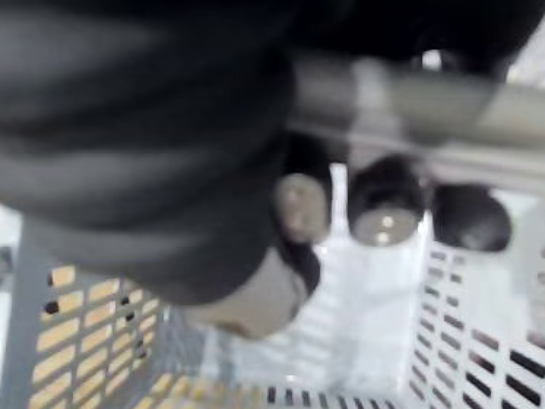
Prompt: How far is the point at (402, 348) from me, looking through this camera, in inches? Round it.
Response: The camera is 14 in from the point at (402, 348).

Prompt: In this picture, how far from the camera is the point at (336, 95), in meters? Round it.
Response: Around 0.06 m.

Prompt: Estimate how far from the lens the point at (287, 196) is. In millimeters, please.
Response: Its depth is about 81 mm.

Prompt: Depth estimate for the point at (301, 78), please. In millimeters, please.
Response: About 65 mm from the camera.

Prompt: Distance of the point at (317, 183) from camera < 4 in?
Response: Yes.

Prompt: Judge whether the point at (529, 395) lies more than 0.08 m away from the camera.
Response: Yes.

